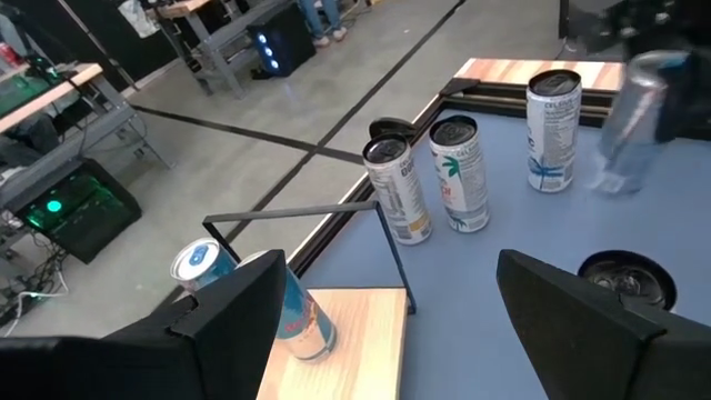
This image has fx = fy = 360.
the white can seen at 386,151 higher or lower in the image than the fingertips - higher
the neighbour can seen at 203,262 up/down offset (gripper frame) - down by 4.5 in
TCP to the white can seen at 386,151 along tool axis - 12.6 in
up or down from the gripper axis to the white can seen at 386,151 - down
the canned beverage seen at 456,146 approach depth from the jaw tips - 11.4 in
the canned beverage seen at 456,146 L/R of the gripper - right
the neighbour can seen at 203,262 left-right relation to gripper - left
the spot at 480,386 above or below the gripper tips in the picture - below
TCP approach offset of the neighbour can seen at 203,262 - 8.2 in
